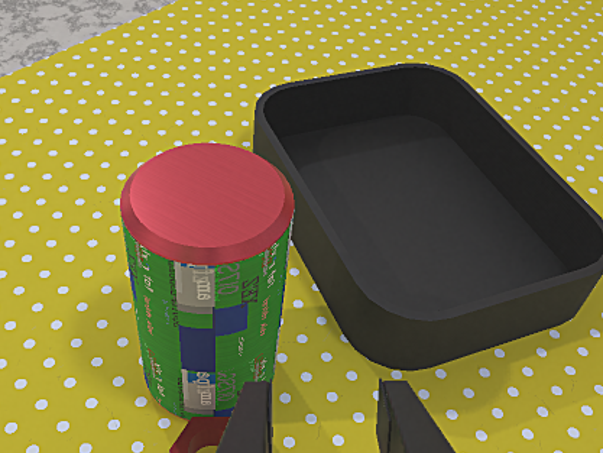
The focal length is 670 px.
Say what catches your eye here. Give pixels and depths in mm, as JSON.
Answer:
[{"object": "can", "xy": [207, 272], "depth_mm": 234}, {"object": "nut", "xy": [191, 445], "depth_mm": 294}, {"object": "tray", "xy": [427, 214], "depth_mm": 429}]

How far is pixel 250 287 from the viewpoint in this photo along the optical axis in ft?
0.815

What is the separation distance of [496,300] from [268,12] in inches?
14.75

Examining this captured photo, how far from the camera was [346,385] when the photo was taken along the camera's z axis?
33.8 centimetres

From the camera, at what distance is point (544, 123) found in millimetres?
517

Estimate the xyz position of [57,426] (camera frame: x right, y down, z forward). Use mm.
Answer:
(-115, 94, 307)

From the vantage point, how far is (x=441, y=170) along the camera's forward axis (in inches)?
18.17

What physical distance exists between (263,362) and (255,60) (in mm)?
315

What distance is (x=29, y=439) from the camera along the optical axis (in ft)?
0.988

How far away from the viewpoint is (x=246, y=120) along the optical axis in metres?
0.486

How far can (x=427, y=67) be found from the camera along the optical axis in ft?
1.560

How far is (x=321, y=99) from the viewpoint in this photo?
0.462 m

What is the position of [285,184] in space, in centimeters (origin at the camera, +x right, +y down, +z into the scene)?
(-0.6, -1.6, 26.0)

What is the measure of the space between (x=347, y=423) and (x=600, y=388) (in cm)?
13.7
